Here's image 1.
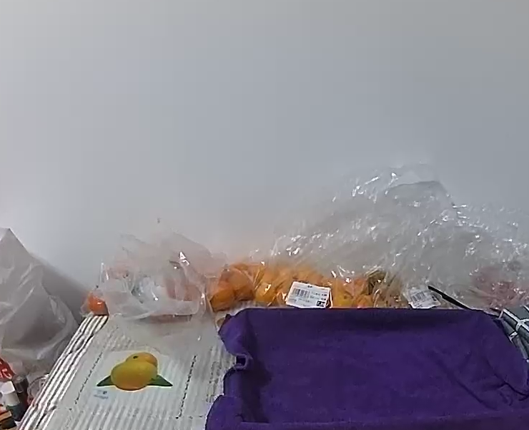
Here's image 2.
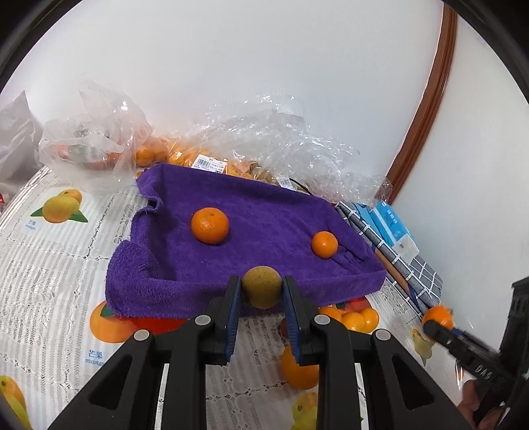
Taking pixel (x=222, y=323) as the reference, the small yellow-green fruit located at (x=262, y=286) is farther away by 3.6 cm.
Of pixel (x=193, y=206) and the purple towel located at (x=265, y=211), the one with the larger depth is the purple towel located at (x=265, y=211).
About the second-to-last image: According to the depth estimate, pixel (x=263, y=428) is 34.6 cm from the camera.
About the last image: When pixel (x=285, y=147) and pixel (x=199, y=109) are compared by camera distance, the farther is pixel (x=285, y=147).
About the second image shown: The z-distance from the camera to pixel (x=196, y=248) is 20.8 cm.
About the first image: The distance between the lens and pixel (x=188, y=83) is 63.8 cm.
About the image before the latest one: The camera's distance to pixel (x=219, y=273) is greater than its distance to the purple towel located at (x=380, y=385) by 18.5 cm.
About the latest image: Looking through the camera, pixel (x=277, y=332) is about 17.1 cm away.
